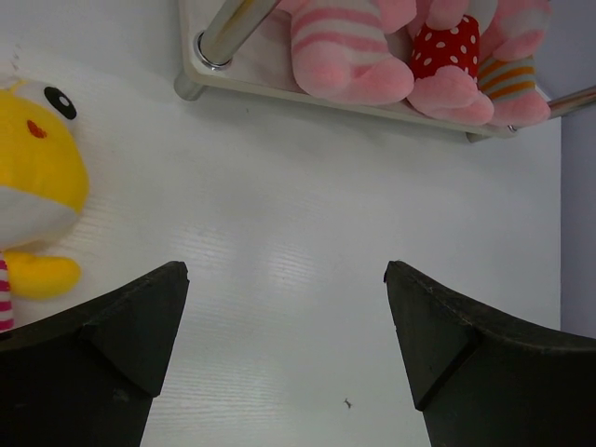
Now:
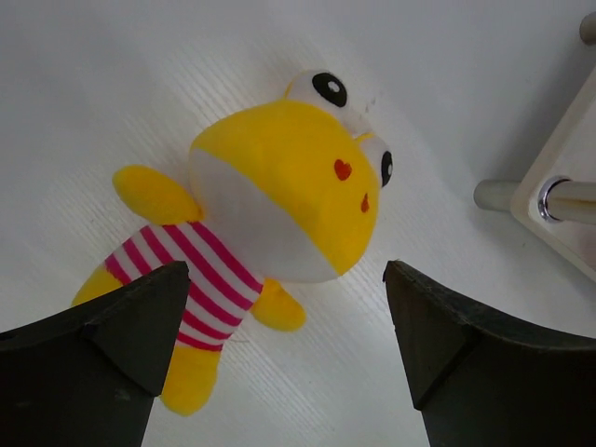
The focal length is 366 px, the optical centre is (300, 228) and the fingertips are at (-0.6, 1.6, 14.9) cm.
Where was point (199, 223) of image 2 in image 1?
out of view
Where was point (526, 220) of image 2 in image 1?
[203, 78]
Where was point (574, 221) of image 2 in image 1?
[235, 53]
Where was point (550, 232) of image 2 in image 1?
[227, 77]
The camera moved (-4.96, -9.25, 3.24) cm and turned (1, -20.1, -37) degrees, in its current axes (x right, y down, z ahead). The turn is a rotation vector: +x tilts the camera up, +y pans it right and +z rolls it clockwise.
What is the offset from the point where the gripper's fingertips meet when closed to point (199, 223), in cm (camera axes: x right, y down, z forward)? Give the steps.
Match in image 1: out of view, so can't triangulate
Depth ≈ 19.4 cm
Right of the camera = (x - centre x) · depth / focal length = (199 - 300) · 19.4 / 366 = -5.4 cm
Down from the camera = (y - centre y) · depth / focal length = (223 - 228) · 19.4 / 366 = -0.3 cm
Offset = (right, down, depth) - fingertips = (-5.4, -0.3, 19.4) - (-0.6, 1.6, 14.9) = (-4.8, -1.9, 4.5) cm
Would closing now pinch that exact spot? no
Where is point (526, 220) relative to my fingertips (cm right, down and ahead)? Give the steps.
Match in image 1: (203, 78)
Lens distortion: small
With the camera's turn undone = (203, 78) rotated by (-1, 20.1, 37) degrees = (433, 95)
Disparity in y = 95 - 220 = -125 px
Pixels from centre = 95 - 228 = -133 px
Depth = (focal length · move down - pixels from centre · move ahead) / disparity = (366 · (-9.25) - (-133) · 3.24) / (-125) = (-3385.5 - (-430.92)) / (-125) = -2954.58 / (-125) = 23.6 cm
Right of the camera ≈ 14.7 cm
Down from the camera ≈ -0.6 cm
Offset = (right, down, depth) - fingertips = (14.7, -0.6, 23.6) - (-0.6, 1.6, 14.9) = (15.3, -2.2, 8.7) cm
Would closing now pinch that exact spot? no
